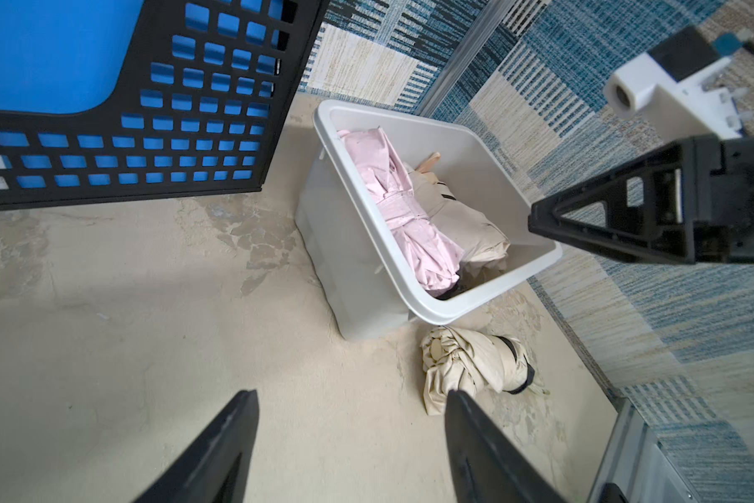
the pink fabric umbrella seen at (432,254) lateral position vs fingertips (cm; use signs: + is left): -6
axial distance tip to the pink fabric umbrella seen at (432,254) (cm): 14
